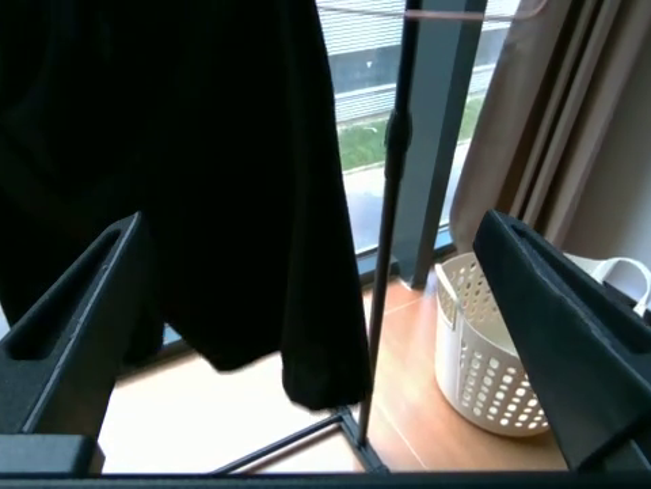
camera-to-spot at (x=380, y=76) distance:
1099 millimeters
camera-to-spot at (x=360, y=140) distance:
1173 millimeters
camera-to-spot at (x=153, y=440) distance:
807 millimeters
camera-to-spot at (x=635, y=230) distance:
1325 millimeters
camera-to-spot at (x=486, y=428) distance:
921 millimeters
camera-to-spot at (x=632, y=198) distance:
1302 millimeters
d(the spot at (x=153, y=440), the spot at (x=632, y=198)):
1366 millimeters
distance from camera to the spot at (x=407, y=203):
1253 millimeters
